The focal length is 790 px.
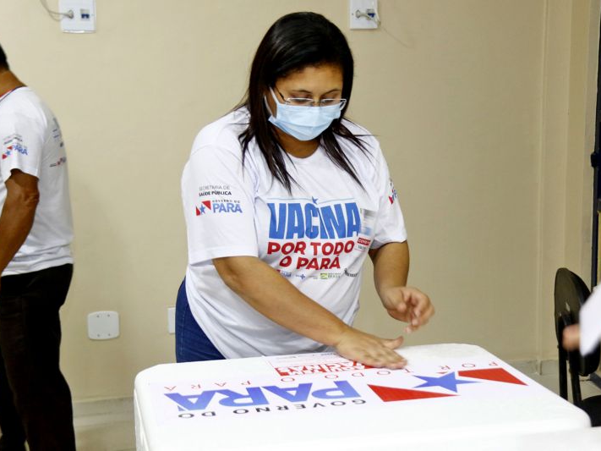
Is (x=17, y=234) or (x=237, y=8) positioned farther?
(x=237, y=8)

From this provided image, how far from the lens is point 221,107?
3.06 metres

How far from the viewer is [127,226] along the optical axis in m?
3.05

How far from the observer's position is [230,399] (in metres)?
1.15

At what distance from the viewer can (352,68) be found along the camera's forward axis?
1596mm

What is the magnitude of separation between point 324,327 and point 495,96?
2.15 metres

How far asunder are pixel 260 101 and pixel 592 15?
2.13 metres

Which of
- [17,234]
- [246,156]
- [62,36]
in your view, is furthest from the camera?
[62,36]

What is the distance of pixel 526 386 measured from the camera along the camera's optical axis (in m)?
1.19

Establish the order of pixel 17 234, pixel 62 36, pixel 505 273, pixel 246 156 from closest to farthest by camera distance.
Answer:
pixel 246 156 < pixel 17 234 < pixel 62 36 < pixel 505 273

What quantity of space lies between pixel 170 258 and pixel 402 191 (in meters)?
0.99

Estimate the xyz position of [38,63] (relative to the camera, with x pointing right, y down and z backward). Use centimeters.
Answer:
(-96, -59, -288)

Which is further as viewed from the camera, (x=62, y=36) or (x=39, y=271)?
(x=62, y=36)

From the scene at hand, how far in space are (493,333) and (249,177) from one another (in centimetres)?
229

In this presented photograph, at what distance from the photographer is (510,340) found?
3497mm

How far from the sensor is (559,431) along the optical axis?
104cm

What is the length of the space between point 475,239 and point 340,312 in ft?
6.25

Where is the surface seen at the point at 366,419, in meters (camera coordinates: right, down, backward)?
(0.09, 0.26, -1.07)

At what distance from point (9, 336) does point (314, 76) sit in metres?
1.33

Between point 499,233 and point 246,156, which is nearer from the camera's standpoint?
point 246,156

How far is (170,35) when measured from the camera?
2.97 m

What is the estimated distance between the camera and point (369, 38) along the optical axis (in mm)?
3143

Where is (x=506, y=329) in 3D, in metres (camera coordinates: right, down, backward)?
(0.92, 0.46, -3.48)
